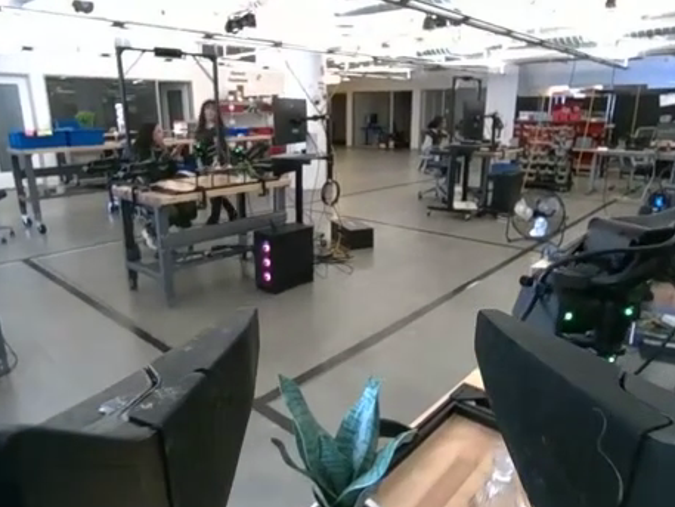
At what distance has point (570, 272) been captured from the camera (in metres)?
0.511

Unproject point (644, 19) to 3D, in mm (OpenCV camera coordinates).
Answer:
(3366, -2558, 5223)

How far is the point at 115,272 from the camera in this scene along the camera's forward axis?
14.129ft

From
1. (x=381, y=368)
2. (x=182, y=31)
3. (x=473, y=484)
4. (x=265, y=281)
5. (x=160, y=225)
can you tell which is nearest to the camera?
(x=473, y=484)

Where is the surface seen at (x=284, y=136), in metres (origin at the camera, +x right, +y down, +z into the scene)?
(-0.461, -1.009, 4.135)

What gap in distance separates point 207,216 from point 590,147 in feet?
14.337

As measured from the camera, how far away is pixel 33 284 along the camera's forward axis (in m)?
4.034

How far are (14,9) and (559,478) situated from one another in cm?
640.7

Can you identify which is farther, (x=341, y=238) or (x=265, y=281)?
(x=341, y=238)

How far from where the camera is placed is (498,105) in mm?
5743

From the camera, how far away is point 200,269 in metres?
4.380

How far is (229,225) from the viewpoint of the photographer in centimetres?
371.0

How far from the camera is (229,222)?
3717 mm

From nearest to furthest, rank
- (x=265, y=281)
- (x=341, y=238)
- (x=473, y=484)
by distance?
(x=473, y=484) → (x=265, y=281) → (x=341, y=238)

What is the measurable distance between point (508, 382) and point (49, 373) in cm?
316.2

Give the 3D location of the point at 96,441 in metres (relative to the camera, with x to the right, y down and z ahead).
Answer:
(-0.023, 0.018, 0.045)

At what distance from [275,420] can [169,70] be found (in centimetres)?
438.6

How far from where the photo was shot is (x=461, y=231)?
18.273 ft

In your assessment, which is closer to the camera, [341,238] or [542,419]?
[542,419]

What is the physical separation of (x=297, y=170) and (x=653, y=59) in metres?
4.341

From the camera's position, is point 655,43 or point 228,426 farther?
point 655,43

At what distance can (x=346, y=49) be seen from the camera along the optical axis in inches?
223.23

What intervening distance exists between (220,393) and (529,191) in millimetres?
6247
